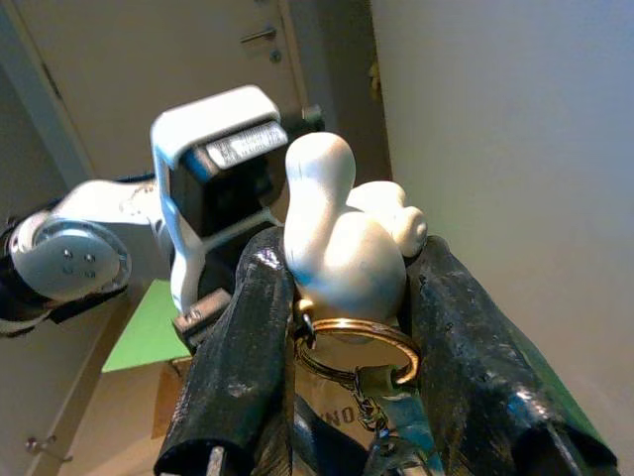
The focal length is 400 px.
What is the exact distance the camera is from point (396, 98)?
0.88 meters

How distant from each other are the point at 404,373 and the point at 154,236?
0.652ft

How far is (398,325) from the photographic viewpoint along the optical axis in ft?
0.28

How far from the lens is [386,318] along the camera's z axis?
82mm

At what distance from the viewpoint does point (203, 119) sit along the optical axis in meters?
0.15

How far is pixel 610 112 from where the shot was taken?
0.32 meters

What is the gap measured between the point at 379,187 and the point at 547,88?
0.38 metres

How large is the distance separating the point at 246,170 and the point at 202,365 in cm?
10.2

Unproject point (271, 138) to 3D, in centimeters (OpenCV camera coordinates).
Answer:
(-1.7, -3.7, 15.7)

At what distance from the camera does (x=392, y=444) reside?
0.10 meters

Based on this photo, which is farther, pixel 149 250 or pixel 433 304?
pixel 149 250

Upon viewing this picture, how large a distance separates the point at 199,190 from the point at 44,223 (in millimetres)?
158

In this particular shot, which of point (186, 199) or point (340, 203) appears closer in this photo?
point (340, 203)

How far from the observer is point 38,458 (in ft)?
3.42

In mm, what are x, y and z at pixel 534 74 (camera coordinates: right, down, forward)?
(220, -159, 400)

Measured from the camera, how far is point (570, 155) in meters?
0.38

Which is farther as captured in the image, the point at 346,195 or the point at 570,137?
the point at 570,137
